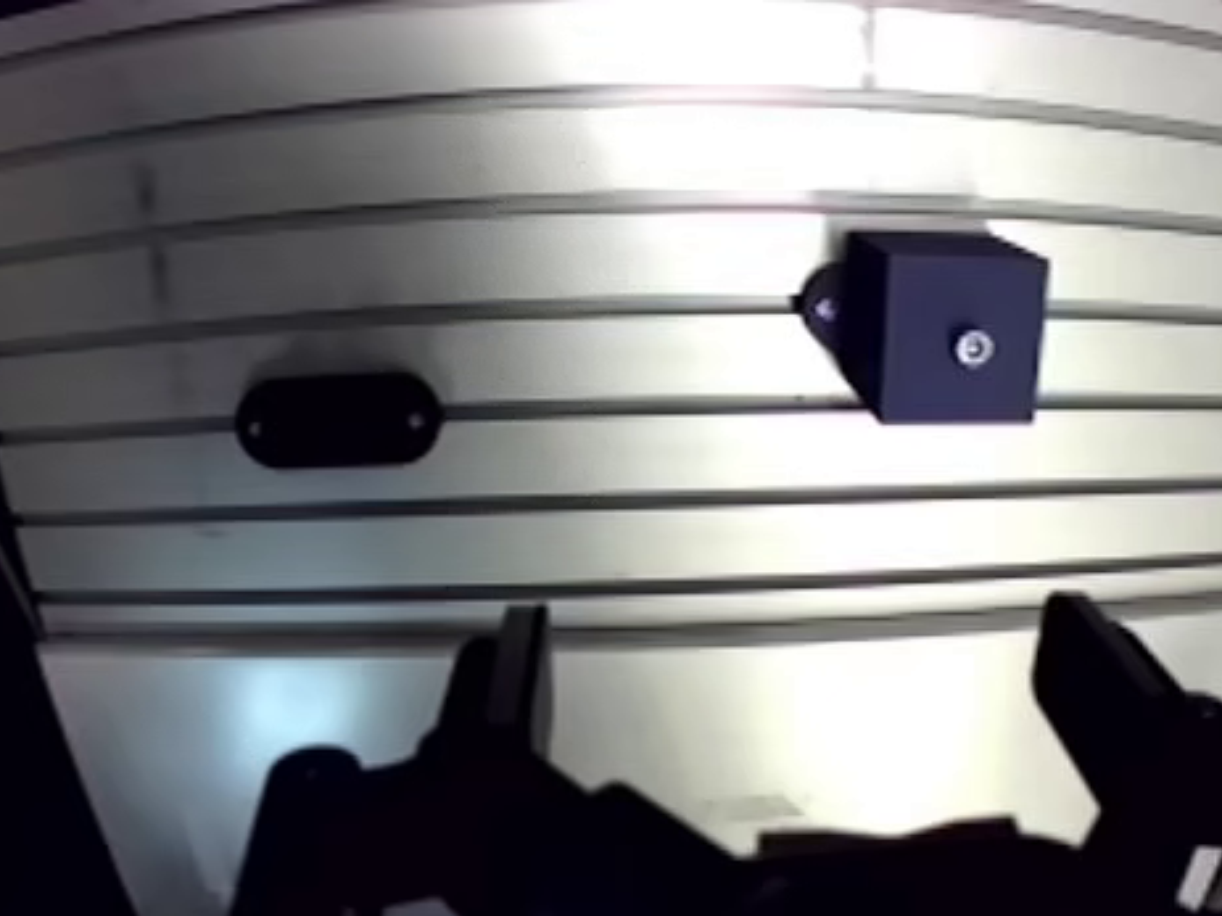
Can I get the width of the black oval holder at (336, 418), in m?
The black oval holder at (336, 418): about 0.043m.

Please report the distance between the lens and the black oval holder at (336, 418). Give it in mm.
471mm or so.

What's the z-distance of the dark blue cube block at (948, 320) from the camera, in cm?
That's 40.6cm.

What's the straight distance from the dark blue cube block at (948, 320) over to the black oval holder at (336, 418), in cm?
Approximately 28.4cm.

